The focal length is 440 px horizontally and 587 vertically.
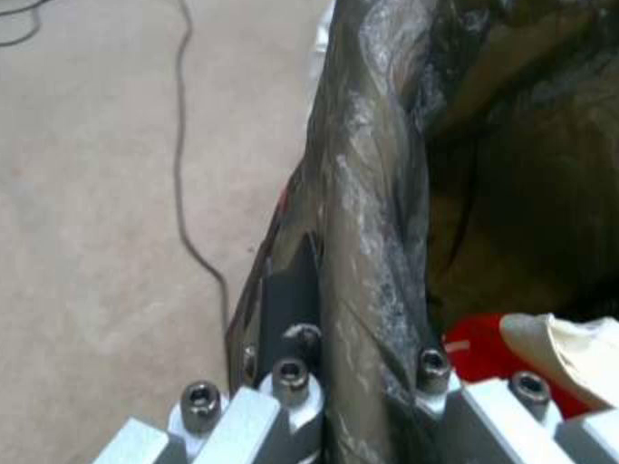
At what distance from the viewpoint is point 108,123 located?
40.63 inches

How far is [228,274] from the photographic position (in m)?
0.744

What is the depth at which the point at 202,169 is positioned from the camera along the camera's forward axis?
3.039 ft

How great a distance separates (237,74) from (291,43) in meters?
0.204

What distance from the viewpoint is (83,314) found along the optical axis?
0.684 meters

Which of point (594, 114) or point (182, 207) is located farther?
point (182, 207)

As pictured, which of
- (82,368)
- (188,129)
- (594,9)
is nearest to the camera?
(594,9)

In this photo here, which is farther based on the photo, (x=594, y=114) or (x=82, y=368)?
(x=82, y=368)

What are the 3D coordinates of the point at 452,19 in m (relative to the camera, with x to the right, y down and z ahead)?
(0.048, -0.054, 0.157)

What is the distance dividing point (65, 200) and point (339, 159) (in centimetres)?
88.9

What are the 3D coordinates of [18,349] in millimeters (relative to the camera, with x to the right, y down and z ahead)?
(-446, 135, 639)

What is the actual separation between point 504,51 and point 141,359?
591 millimetres

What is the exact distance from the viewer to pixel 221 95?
1115mm

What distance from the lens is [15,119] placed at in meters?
1.042

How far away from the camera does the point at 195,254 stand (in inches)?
30.45

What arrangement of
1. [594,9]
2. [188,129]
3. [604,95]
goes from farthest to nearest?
[188,129] → [604,95] → [594,9]

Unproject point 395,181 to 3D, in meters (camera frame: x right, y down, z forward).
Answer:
(0.023, -0.010, 0.119)

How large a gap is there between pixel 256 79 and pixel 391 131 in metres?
1.098

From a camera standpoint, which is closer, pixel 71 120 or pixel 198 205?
pixel 198 205

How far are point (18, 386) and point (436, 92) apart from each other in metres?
0.672

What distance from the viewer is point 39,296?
0.705 meters

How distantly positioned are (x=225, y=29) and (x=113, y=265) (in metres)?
0.795

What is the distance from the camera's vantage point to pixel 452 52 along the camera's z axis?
164 mm
